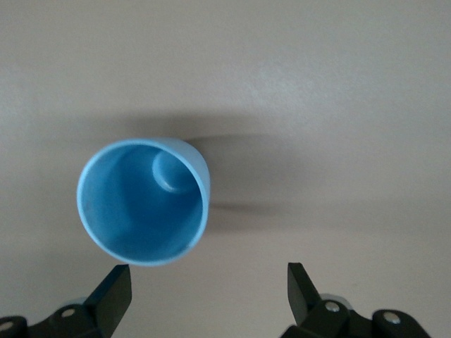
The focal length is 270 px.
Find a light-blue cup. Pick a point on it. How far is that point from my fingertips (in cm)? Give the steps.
Where the fingertips would meet: pixel (209, 269), depth ≈ 16.4 cm
Light-blue cup: pixel (143, 191), depth ≈ 24.6 cm
Ahead = object depth - fingertip depth = 24.6 - 16.4 = 8.2 cm
Right of the fingertips ≈ -6.5 cm
Down from the fingertips ≈ -4.0 cm
Straight-line distance = sqrt(ahead^2 + right^2 + down^2) = sqrt(8.2^2 + (-6.5)^2 + (-4.0)^2) = 11.2 cm
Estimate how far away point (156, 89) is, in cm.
25.0
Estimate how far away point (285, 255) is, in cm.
27.9
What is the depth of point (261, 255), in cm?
28.0
